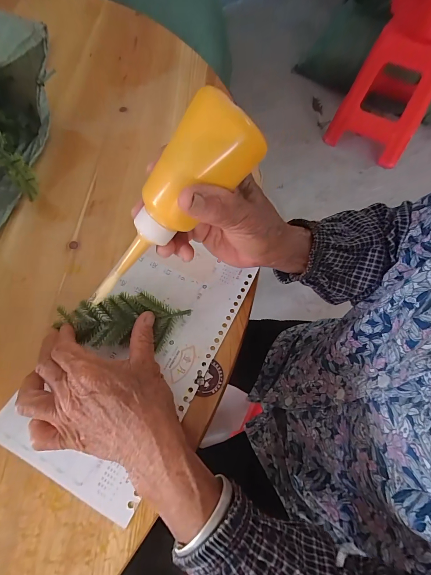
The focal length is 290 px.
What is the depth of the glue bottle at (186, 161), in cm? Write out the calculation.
Edge pixels: (218, 89), (96, 304)
Physical span ≈ 17.7 cm
Apparent span = √((218 − 96)² + (304 − 89)²) = 247 px
Depth = focal length × physical span / apparent span = 290 × 17.7 / 247 = 20.8 cm
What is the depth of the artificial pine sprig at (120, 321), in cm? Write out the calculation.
Edge pixels: (57, 309), (190, 314)
Physical span ≈ 12.6 cm
Apparent span = √((190 − 57)² + (314 − 309)²) = 133 px
Depth = focal length × physical span / apparent span = 290 × 12.6 / 133 = 27.5 cm
